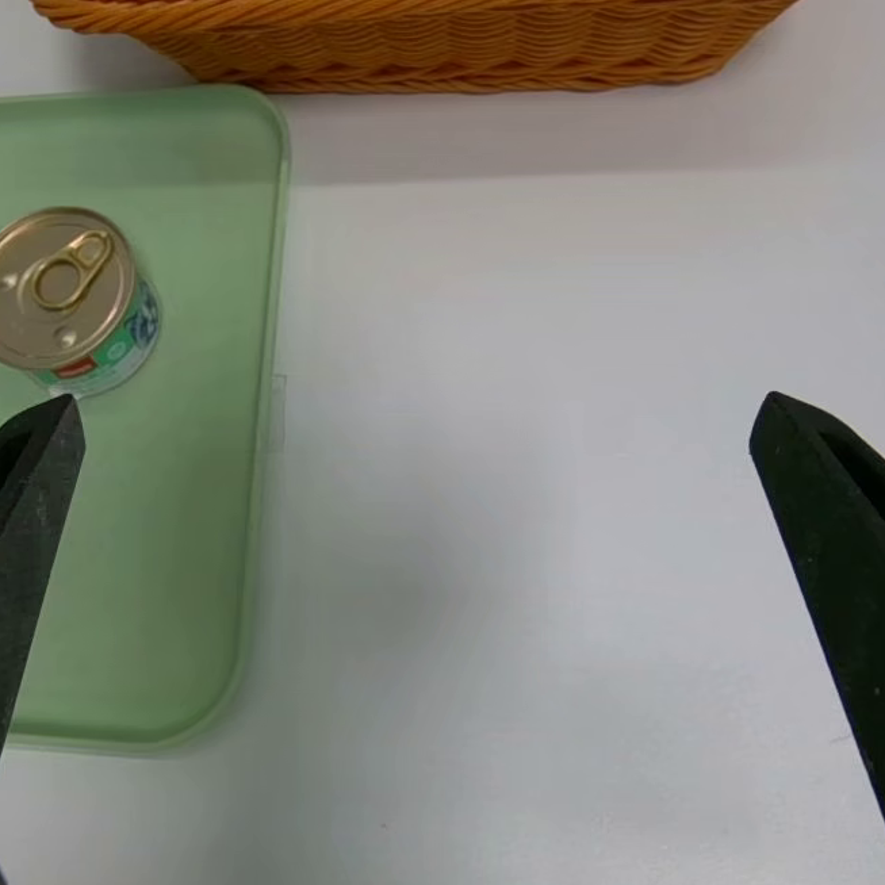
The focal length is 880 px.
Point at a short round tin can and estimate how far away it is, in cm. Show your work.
Position in the image: (57, 294)
Edge pixels: (15, 222), (105, 390)
Span in the image = √((105 − 15)² + (390 − 222)²) = 191 px
Actual span ≈ 7.2 cm
Distance = focal length × actual span ÷ span in the image = 880 × 7.2 ÷ 191 = 33.2 cm
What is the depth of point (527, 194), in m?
0.346
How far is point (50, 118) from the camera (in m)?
0.389
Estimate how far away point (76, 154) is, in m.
0.383
